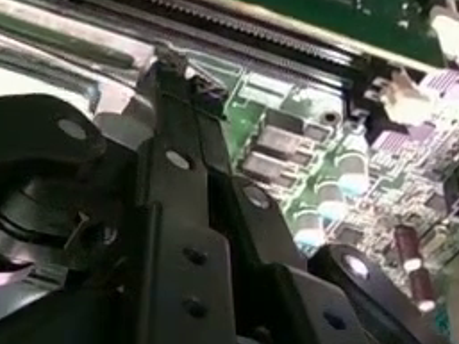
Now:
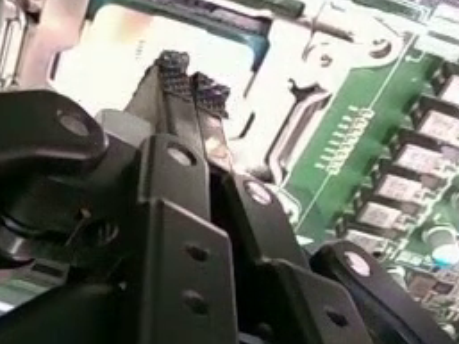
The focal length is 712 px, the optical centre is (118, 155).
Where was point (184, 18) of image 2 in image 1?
[26, 68]
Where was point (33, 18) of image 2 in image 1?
out of view
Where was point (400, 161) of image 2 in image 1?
hidden
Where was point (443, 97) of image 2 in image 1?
[263, 141]
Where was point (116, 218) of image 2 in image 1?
on the gripper
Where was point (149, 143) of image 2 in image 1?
on the gripper
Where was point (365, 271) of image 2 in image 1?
on the gripper
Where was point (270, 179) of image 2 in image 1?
hidden
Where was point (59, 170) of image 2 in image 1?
on the gripper
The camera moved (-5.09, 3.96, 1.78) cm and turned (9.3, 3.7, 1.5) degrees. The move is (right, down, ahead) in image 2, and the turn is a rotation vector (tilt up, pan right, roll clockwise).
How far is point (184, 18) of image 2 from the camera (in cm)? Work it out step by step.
In image 1: (26, 68)
Lens distortion: small
With the camera's turn undone = (26, 68) rotated by (-9.3, -3.7, -1.5) degrees = (-21, 187)
Shift in x = -21 - 184 = -205 px
Pixels from centre = -21 - 118 = -139 px
Depth = (focal length * move right - pixels from centre * move ahead) / shift = (712 * (-5.09) - (-139) * 1.78) / (-205) = (-3624.08 - (-247.42)) / (-205) = -3376.66 / (-205) = 16.5 cm
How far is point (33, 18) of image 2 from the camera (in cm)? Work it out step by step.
In image 1: out of view, so can't triangulate
Estimated depth ~ 16.9 cm
